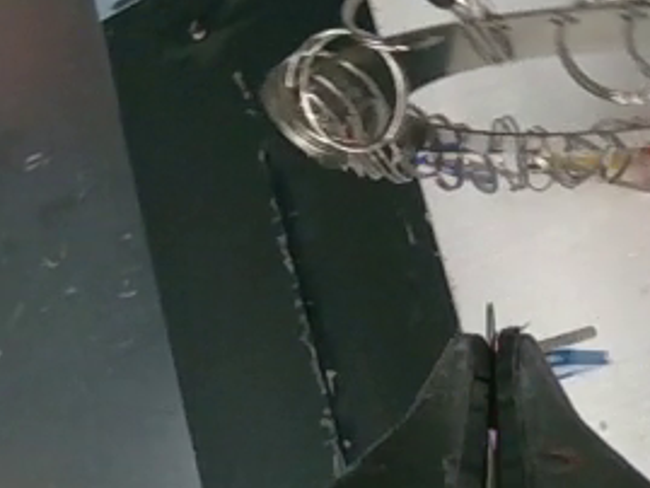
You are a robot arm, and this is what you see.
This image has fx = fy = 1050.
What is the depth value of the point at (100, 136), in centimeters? Depth: 48.0 centimeters.
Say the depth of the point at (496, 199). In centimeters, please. The point at (496, 199) sits about 38.1 centimeters away.
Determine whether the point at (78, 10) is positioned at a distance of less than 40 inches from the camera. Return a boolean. true
